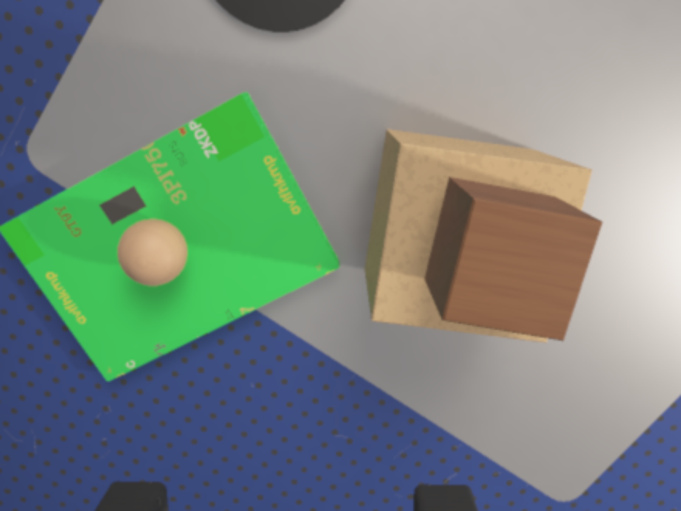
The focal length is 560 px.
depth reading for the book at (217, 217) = 35.1 centimeters
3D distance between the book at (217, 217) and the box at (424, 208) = 14.0 centimeters
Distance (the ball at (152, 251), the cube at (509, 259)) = 19.7 centimeters
